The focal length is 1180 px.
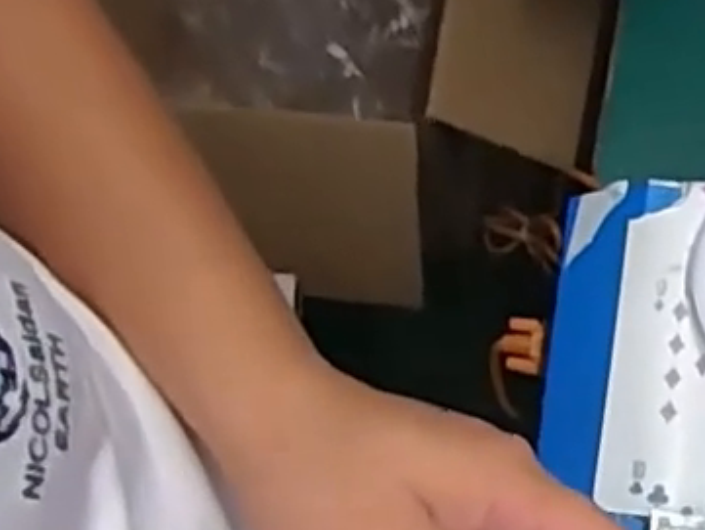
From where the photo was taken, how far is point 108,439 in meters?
0.371

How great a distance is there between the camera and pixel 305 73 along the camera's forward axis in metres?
1.299

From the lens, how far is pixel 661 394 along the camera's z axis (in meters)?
0.550

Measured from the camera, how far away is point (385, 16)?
129.1cm

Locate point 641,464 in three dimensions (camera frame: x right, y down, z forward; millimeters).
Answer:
(136, 94, 540)

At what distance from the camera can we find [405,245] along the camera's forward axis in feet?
3.363

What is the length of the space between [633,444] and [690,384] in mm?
41

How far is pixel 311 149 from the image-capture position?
98.1cm

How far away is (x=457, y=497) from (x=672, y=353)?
235 millimetres

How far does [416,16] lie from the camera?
131.5 cm

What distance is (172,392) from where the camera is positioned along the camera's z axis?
0.413 meters

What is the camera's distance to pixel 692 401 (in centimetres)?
54.7

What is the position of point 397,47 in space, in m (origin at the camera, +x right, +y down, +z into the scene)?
(0.054, -0.233, 1.312)

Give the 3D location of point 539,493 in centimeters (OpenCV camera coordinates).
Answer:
(5.7, 7.0, 35.7)

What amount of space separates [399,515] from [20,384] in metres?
0.112
